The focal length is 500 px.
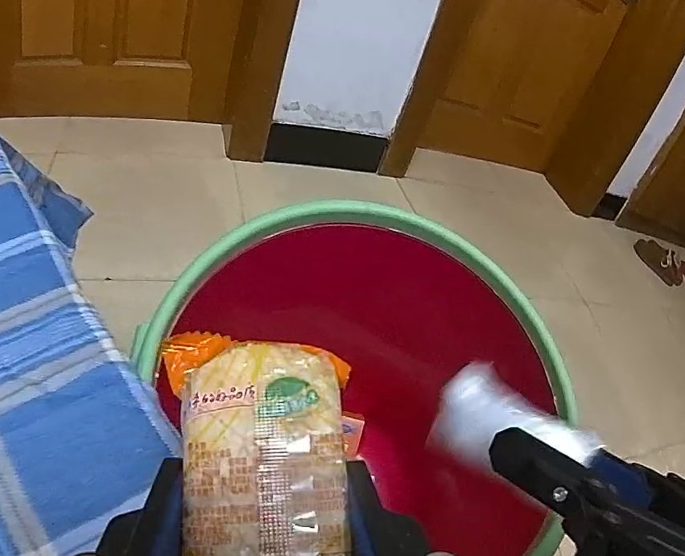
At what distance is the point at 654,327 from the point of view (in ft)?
4.736

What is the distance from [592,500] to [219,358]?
0.119 metres

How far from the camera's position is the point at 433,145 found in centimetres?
169.4

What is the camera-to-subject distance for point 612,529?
0.336 ft

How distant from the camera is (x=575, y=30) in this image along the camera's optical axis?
145.1 cm

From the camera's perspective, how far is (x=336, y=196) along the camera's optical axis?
52.38 inches

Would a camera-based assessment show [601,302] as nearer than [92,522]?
No

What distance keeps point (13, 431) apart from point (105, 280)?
84.5 cm

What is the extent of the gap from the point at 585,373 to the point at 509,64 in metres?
1.026

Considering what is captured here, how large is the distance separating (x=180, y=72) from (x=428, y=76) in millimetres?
692

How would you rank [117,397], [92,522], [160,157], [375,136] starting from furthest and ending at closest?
[375,136] → [160,157] → [117,397] → [92,522]

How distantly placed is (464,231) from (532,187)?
606 mm

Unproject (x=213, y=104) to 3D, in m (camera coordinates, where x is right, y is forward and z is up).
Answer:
(-0.369, 1.397, 0.534)

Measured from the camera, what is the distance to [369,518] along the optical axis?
8.9 cm

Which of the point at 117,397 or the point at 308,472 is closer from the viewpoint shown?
the point at 308,472

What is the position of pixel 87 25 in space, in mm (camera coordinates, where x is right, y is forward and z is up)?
(-665, 1115, 733)

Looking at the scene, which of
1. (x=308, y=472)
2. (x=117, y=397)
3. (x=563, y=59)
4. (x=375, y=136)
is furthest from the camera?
(x=563, y=59)

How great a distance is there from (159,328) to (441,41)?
1.225 metres

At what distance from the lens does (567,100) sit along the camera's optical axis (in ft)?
5.453

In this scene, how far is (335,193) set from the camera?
1.341 meters

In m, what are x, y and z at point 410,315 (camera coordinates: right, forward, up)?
(0.048, 0.351, -0.026)

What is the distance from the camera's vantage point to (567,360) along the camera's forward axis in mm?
1151

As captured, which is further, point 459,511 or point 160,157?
point 160,157
